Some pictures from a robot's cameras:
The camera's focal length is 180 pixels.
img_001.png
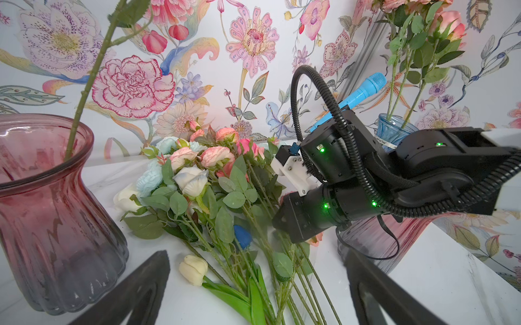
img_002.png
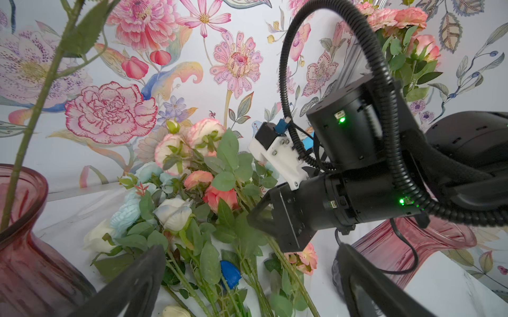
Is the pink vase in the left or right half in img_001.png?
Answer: left
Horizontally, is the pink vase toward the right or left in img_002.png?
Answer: right
